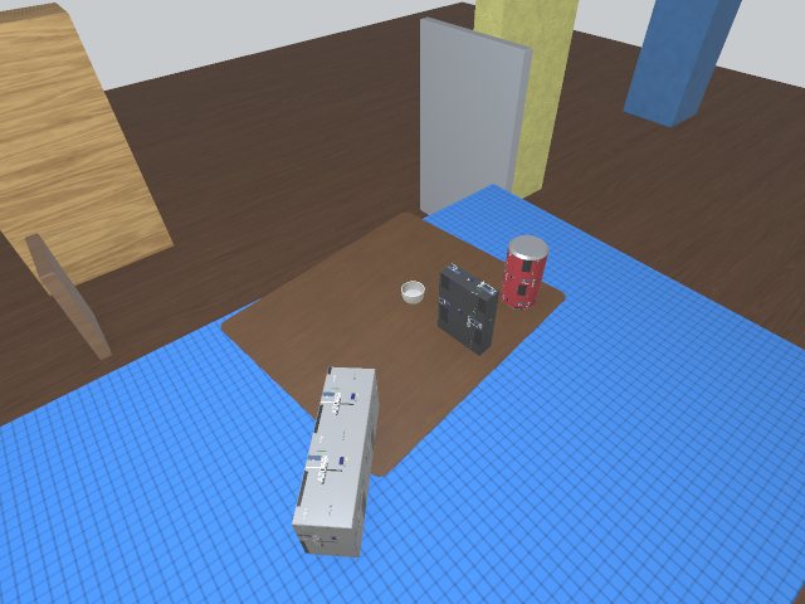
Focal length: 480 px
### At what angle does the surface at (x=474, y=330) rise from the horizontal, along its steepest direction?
Approximately 90 degrees.

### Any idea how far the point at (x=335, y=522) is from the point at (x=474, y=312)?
Approximately 36 cm.

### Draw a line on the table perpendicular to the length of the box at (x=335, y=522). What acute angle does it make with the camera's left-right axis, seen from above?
Approximately 6 degrees.

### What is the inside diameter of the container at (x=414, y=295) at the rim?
Approximately 4 cm.

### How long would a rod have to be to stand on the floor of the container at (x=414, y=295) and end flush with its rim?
Approximately 2 cm.

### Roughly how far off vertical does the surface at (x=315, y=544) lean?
Approximately 0 degrees.

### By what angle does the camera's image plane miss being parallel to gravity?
Approximately 44 degrees.

